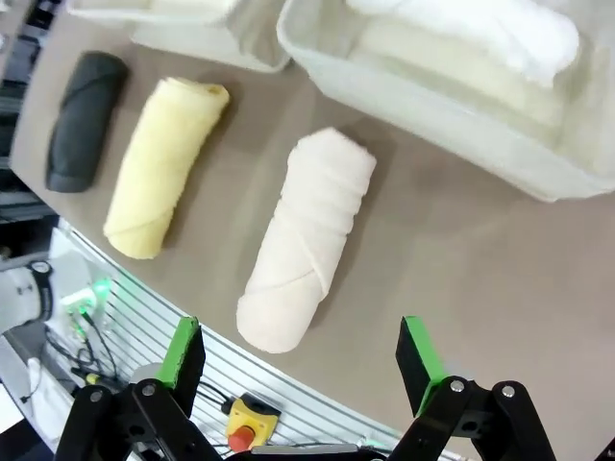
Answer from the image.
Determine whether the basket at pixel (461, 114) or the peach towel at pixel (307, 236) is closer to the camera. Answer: The basket is nearer the lens.
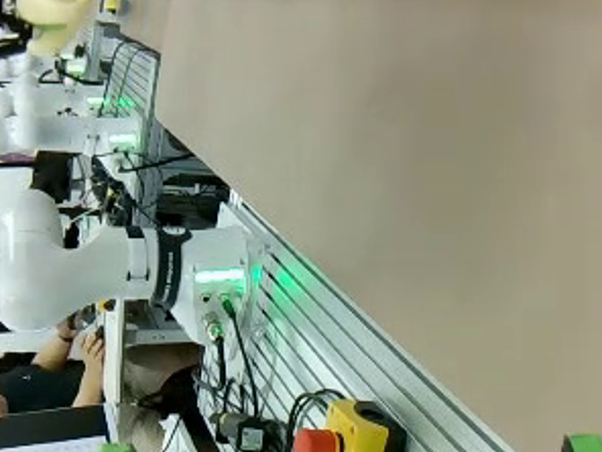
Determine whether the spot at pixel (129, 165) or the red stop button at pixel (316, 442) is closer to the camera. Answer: The red stop button at pixel (316, 442) is nearer the lens.
